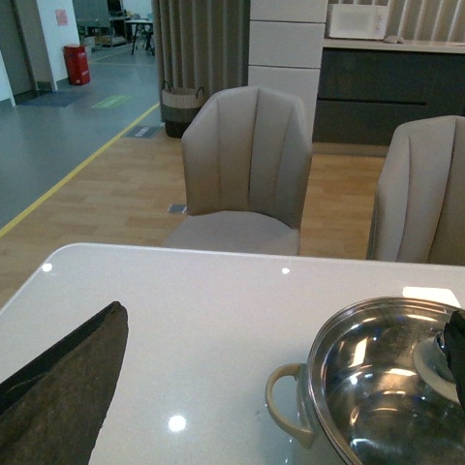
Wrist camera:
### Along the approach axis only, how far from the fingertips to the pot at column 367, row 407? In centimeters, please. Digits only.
19.4

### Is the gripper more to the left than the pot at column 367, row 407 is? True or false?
true

